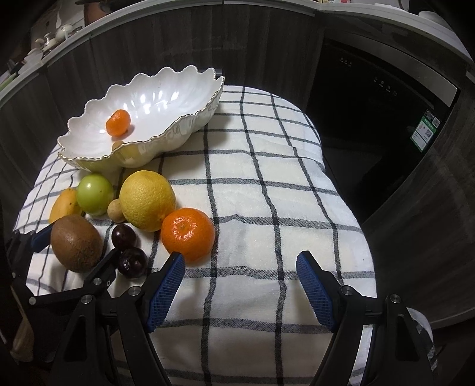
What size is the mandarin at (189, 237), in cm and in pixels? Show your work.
Physical span ≈ 4.4 cm
Edge pixels: (175, 210), (201, 257)
Span in pixels = √((201 - 175)² + (257 - 210)²) = 54 px
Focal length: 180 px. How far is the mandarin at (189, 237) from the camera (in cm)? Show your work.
Distance from the camera = focal length × physical span / span in pixels = 180 × 4.4 / 54 = 14.7 cm
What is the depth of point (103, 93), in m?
0.586
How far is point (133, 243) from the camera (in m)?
0.149
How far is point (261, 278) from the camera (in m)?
0.148
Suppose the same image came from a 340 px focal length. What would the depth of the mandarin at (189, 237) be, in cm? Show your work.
Distance from the camera = focal length × physical span / span in pixels = 340 × 4.4 / 54 = 27.7 cm
